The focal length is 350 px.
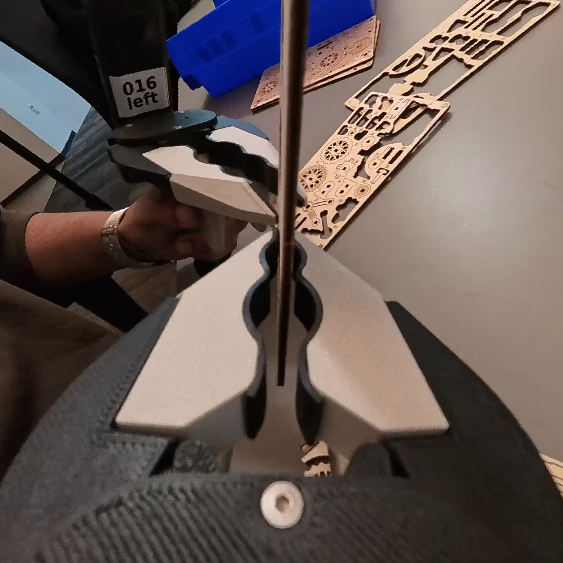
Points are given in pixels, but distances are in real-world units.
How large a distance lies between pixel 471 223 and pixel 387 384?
19.2cm

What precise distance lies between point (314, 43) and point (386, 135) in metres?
0.241

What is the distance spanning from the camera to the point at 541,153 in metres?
0.222

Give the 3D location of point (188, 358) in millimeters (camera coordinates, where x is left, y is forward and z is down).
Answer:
(20, 78, 16)

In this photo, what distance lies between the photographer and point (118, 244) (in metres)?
0.319

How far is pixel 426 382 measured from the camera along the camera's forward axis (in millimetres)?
73

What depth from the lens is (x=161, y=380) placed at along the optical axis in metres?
0.074

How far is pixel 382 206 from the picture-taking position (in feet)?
0.881

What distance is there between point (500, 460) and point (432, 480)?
13 mm

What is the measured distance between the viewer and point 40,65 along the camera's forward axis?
911mm

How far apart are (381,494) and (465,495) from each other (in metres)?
0.015

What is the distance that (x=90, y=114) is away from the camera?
4379mm

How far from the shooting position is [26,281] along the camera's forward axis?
14.53 inches

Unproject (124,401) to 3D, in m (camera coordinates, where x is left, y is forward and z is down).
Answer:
(0.031, 0.070, 0.023)

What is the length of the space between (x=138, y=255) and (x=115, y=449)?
28.1cm

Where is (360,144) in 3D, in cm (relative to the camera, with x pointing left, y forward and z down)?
(-7.2, 31.0, -12.7)

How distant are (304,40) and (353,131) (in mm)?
278

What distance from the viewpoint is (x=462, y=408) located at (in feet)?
0.225
